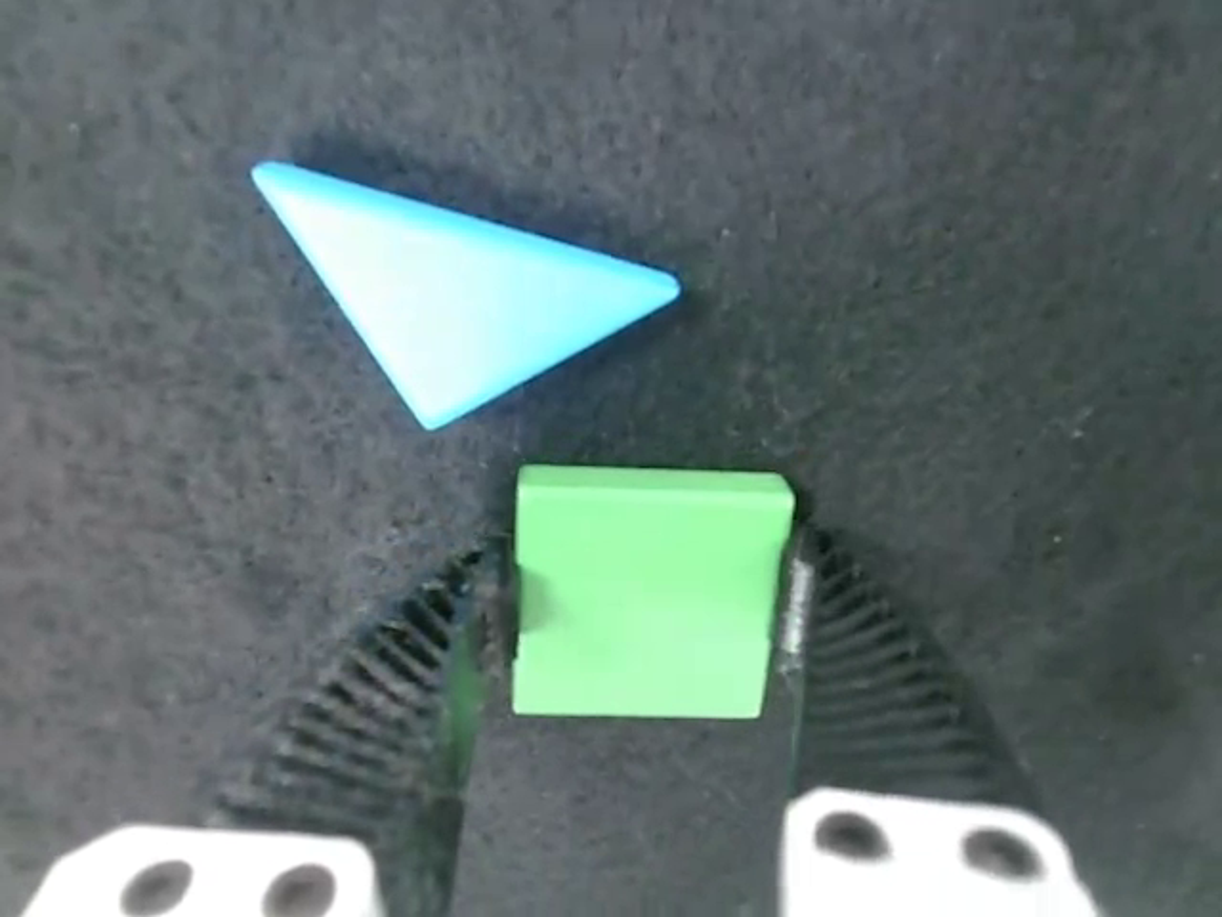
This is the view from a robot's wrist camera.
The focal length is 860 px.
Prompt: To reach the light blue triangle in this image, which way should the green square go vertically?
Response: up

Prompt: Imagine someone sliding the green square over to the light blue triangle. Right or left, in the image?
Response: left

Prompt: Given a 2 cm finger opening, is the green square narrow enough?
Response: no

